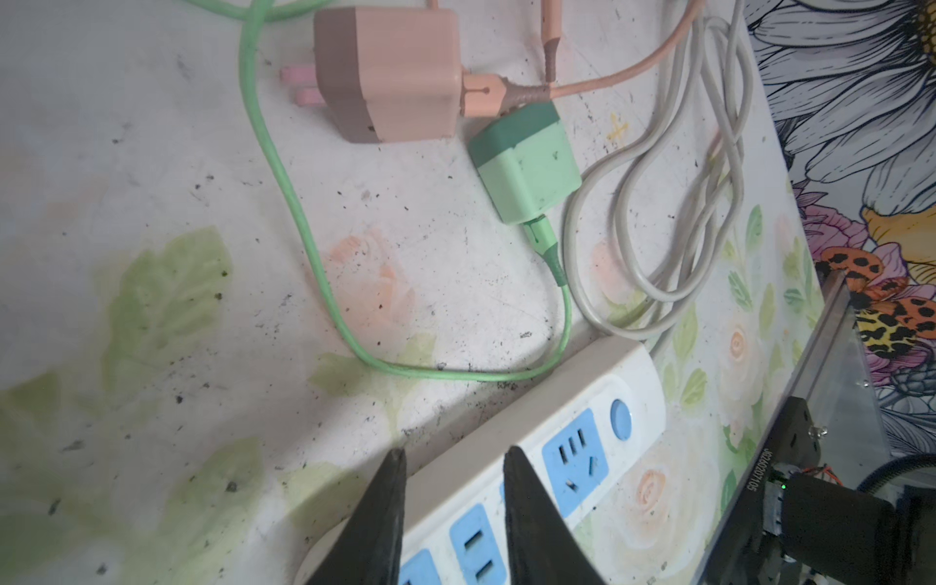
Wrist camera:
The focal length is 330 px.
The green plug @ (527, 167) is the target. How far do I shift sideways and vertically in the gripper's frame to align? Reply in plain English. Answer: The alignment correction needed for the green plug @ (527, 167) in the gripper frame is 1.3 in right and 2.5 in up.
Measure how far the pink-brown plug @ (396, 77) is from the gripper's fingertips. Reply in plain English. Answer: Measured at the fingertips, my distance to the pink-brown plug @ (396, 77) is 4.5 in.
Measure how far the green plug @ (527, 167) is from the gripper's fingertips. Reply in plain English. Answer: Measured at the fingertips, my distance to the green plug @ (527, 167) is 4.7 in.
